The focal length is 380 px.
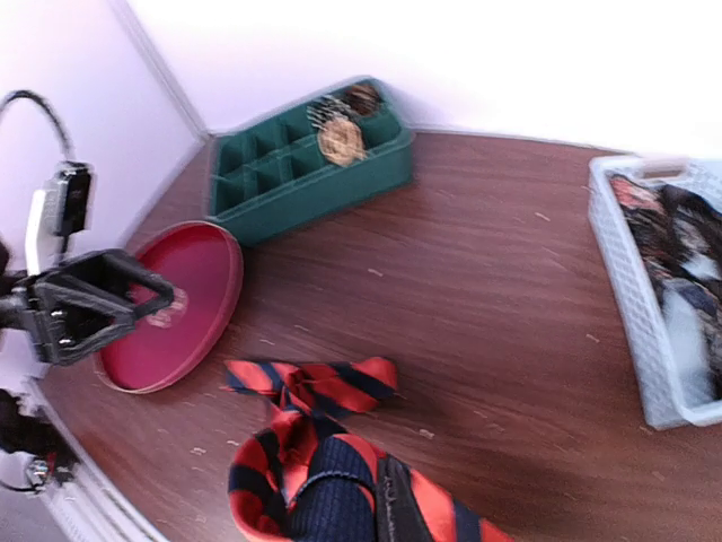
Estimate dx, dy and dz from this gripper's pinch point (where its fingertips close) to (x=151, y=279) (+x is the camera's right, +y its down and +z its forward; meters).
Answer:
(-0.169, -0.046, 0.176)

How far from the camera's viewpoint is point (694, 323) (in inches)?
12.08

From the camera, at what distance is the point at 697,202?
11.42 inches

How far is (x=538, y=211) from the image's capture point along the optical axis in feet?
1.49

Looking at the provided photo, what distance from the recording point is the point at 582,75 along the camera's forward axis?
0.44m

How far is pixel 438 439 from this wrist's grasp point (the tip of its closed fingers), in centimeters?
27.7

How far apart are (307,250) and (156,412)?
30.9 cm

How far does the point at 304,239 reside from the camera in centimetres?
53.8

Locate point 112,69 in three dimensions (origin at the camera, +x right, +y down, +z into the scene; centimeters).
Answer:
(-55.5, -43.4, 63.3)

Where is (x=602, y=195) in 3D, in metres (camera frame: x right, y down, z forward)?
(0.252, -0.076, 0.350)

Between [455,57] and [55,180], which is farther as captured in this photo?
[455,57]

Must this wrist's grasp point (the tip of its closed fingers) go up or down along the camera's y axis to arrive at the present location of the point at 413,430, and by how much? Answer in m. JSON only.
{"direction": "down", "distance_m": 0.104}

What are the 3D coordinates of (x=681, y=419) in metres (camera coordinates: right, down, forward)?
(0.243, 0.117, 0.209)

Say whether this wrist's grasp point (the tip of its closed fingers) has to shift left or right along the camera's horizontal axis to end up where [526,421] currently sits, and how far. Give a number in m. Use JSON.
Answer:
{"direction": "right", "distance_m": 0.150}

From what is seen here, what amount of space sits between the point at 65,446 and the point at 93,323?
0.43 m

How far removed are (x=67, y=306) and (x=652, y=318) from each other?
0.46 meters

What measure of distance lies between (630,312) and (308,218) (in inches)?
16.93

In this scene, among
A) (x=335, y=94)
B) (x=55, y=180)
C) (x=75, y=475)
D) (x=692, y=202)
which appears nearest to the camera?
(x=55, y=180)

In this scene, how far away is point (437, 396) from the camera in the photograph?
363 mm

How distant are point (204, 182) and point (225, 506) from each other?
23.72 inches

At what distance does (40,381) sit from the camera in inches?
21.34

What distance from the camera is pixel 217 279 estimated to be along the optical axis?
539 mm

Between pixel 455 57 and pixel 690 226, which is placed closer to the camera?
pixel 690 226

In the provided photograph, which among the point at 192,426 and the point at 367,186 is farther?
the point at 367,186

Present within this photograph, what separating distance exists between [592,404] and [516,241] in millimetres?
213

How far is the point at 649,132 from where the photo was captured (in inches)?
17.87

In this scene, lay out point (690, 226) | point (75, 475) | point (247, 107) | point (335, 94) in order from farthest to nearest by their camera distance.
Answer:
point (247, 107), point (335, 94), point (75, 475), point (690, 226)
